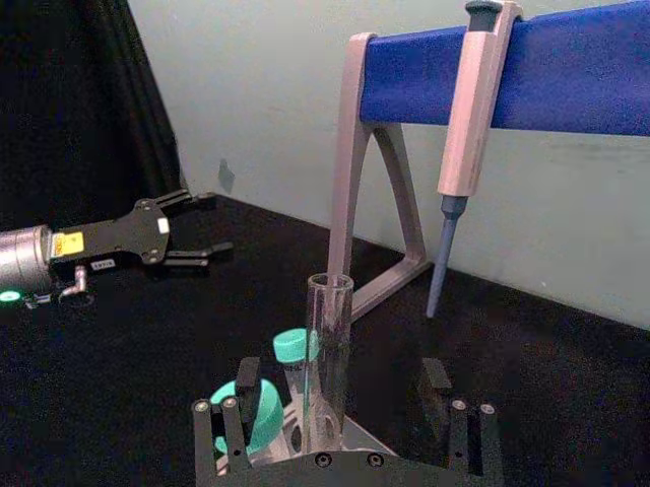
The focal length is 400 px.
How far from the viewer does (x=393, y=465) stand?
0.328ft

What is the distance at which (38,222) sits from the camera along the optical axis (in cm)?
85.9

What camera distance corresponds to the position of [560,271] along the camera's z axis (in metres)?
0.41

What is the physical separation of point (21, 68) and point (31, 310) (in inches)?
21.59

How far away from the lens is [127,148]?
947 millimetres

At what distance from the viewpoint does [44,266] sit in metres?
0.32

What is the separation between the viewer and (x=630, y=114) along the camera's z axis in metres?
0.21

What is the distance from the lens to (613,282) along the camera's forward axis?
0.37 meters

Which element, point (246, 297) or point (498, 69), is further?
point (246, 297)

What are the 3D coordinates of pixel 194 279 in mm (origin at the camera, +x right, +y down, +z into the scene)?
(-175, 49, 546)

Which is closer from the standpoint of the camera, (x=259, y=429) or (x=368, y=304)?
(x=259, y=429)

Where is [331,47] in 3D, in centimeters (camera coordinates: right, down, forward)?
(1.1, -25.0, 50.6)

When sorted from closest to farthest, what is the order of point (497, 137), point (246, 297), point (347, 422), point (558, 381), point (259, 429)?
1. point (259, 429)
2. point (347, 422)
3. point (558, 381)
4. point (497, 137)
5. point (246, 297)

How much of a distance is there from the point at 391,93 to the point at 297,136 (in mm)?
316

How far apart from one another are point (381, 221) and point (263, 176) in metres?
0.28

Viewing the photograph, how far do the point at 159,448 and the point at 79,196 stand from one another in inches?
30.95

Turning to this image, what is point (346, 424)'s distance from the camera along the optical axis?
23.3 cm
